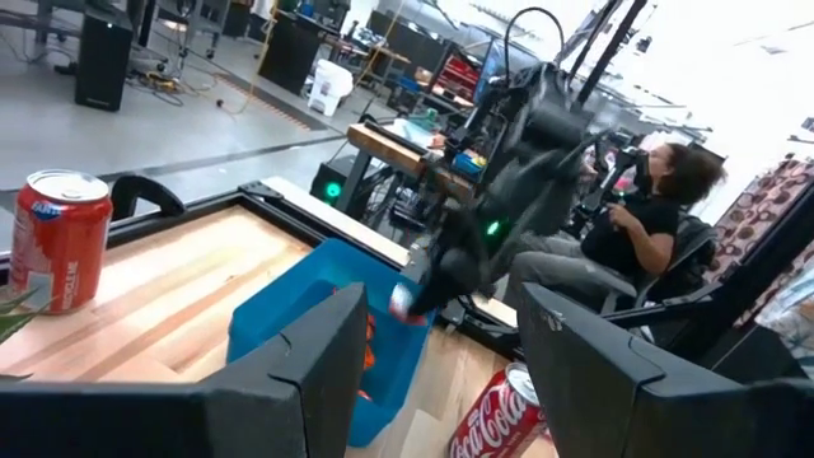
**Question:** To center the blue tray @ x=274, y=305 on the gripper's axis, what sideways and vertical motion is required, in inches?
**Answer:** 6.8 inches to the left, 7.6 inches down

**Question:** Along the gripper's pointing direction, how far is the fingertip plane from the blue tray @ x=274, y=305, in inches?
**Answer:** 13.2 inches

